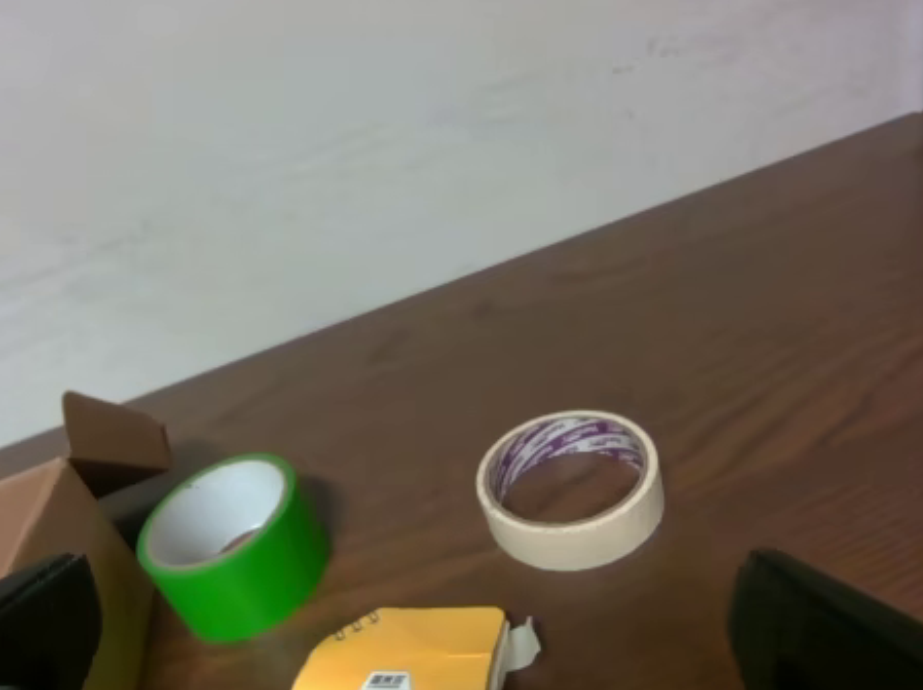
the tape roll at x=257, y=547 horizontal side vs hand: left
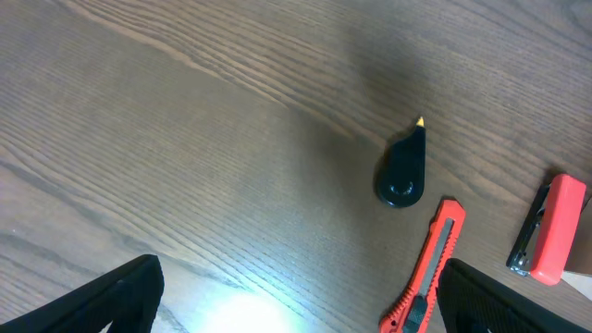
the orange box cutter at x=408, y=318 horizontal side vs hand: right
